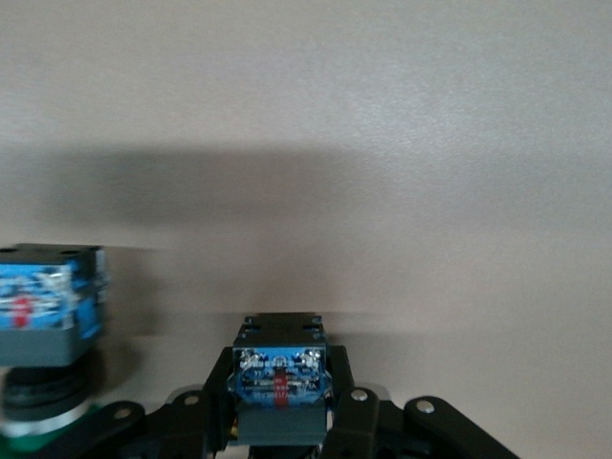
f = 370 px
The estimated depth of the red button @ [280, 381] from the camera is 0.131 m.
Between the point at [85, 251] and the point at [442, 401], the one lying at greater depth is the point at [85, 251].
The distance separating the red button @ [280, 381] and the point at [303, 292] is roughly 0.044 m.
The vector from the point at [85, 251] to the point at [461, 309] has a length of 0.164 m.
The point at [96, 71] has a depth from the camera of 0.144 m.
